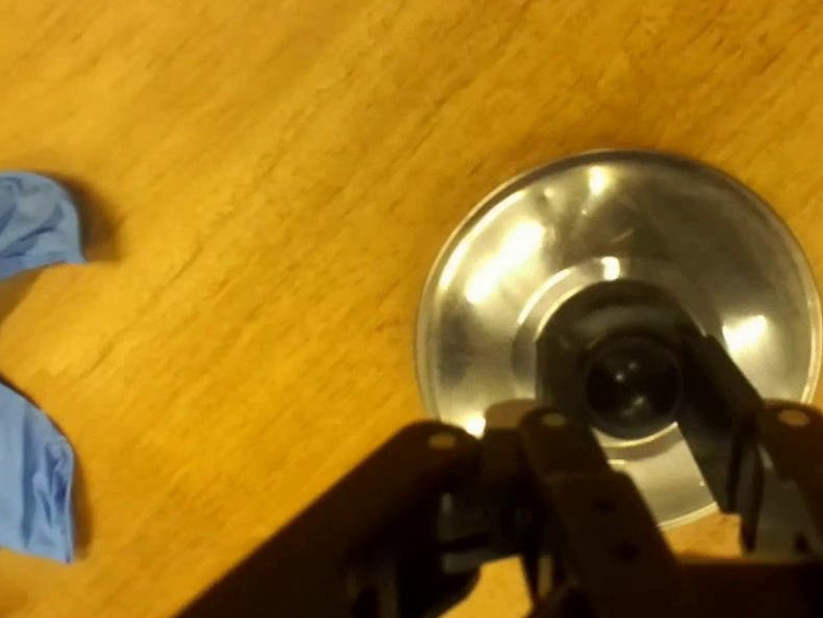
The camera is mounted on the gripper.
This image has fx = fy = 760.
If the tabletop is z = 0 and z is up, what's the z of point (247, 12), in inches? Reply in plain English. Point (247, 12) is 0.0 inches above the tabletop.
